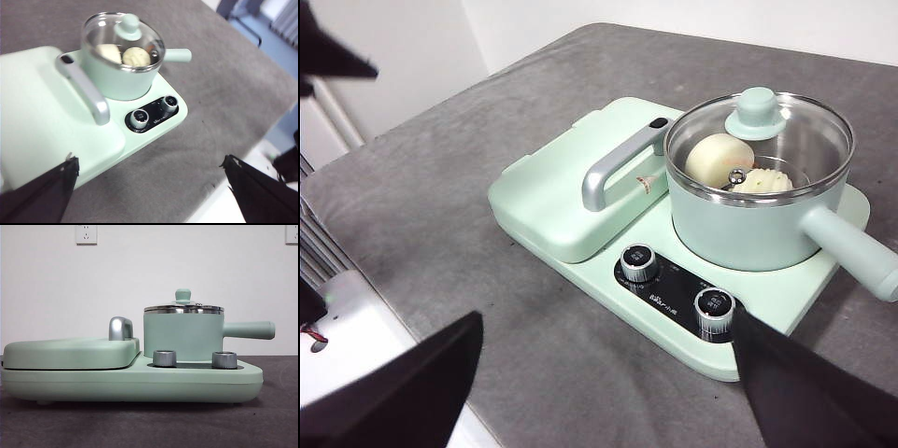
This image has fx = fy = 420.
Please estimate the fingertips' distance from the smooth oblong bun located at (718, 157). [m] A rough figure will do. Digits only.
0.32
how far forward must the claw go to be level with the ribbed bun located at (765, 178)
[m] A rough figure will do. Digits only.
0.25
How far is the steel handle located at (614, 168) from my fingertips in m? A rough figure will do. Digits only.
0.31
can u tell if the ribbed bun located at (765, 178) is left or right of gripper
right
